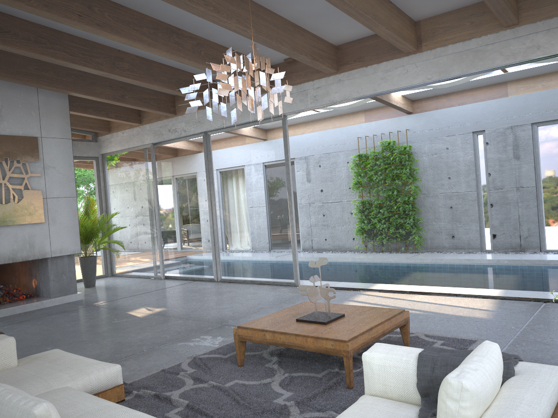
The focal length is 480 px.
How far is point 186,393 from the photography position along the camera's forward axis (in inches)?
140

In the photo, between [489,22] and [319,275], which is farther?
[319,275]

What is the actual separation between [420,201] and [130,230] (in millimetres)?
6333

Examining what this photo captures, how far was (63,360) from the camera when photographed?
3.60 meters

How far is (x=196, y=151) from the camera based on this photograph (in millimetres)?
8996

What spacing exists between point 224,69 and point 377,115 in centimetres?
875

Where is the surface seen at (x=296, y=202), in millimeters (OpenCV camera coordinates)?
(471, -167, 12849)

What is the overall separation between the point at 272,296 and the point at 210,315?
123 cm

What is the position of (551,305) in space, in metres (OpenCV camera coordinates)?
(2.99, 1.06, 5.31)

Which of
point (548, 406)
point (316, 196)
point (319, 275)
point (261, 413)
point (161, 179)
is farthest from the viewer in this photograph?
point (316, 196)

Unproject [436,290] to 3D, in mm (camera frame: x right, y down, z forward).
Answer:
(2139, 1109, 6576)

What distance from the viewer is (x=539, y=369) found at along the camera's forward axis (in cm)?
216

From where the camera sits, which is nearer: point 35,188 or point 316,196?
point 35,188

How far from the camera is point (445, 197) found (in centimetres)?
1032

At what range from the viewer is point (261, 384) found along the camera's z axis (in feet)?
11.8

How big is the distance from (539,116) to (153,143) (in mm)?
7451

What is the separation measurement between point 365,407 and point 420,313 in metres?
3.20

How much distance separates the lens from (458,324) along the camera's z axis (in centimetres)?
485

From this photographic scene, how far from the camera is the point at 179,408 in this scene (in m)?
3.29

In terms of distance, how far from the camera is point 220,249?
8.77 m

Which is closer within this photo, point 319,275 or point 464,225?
point 319,275

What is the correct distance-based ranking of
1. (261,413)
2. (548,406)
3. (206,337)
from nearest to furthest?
(548,406), (261,413), (206,337)

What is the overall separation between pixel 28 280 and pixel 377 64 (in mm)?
6654
